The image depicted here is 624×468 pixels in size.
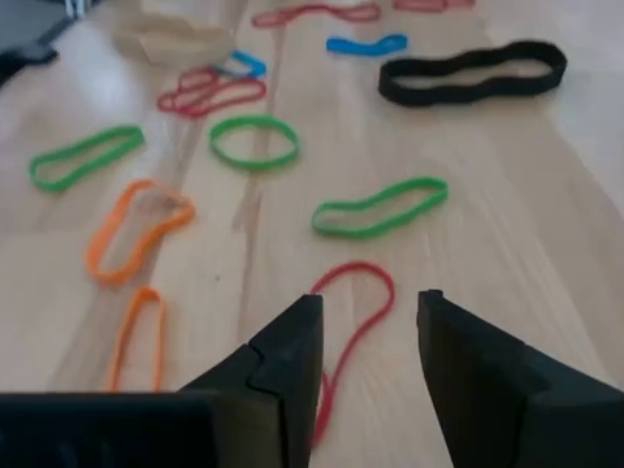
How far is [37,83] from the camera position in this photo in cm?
36.3

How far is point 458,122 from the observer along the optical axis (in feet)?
0.922

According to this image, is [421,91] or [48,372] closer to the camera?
[48,372]

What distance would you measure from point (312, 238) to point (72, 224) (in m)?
0.133

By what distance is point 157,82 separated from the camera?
0.349 m

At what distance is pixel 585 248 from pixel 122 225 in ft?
0.783

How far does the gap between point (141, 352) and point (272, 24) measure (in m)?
0.362

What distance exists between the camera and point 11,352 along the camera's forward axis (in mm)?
182

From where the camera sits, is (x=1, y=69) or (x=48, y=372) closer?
(x=48, y=372)

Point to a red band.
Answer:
(346, 324)

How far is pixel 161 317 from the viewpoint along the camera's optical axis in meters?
0.186

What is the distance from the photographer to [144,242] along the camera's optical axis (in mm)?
218

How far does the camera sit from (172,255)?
21.4cm

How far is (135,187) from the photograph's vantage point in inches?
9.82

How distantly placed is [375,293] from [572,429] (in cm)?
14.5

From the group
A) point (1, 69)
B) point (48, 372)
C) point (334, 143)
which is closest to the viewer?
point (48, 372)

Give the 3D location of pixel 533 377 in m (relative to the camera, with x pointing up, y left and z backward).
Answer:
(-0.021, -0.033, -0.061)

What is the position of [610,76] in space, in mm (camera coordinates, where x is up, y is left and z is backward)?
(122, -231, -315)
